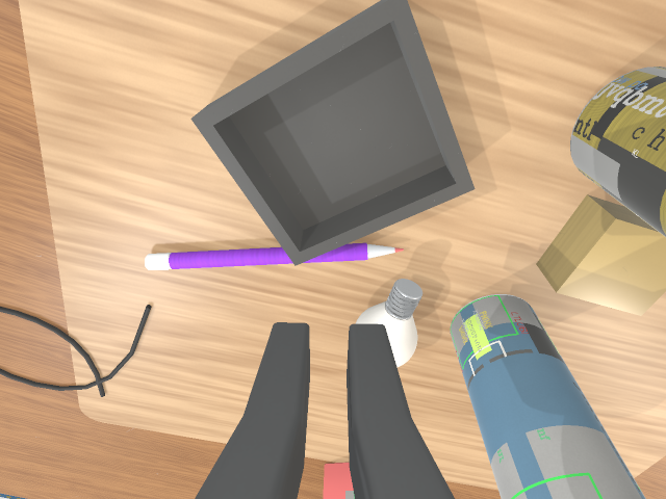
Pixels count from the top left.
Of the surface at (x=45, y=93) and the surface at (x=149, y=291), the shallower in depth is the surface at (x=45, y=93).
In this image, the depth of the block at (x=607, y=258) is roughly 0.194 m.
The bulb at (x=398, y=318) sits 0.218 m from the camera.
